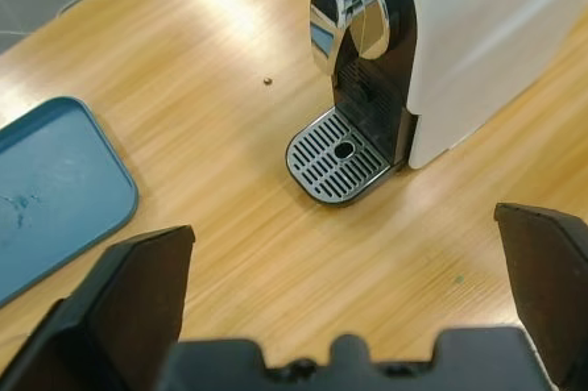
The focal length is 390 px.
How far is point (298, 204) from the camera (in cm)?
37.8
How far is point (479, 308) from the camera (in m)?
0.346
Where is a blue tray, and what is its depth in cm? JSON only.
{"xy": [34, 195], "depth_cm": 38.8}
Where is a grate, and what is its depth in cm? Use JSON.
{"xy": [332, 162], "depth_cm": 36.0}
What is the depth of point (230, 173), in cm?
38.9
